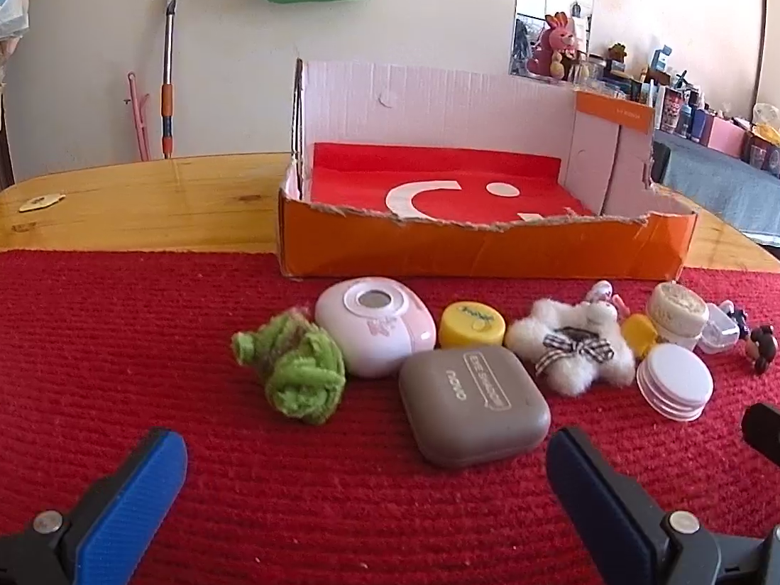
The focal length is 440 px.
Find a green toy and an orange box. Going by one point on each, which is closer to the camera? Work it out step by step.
Green toy: at (299, 362), depth ≈ 14.5 cm
Orange box: at (641, 231), depth ≈ 22.0 cm
Compare the depths: 14.5 < 22.0
Closer: green toy
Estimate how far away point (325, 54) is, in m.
1.155
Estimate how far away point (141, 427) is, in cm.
14.5
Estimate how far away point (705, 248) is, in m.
0.348
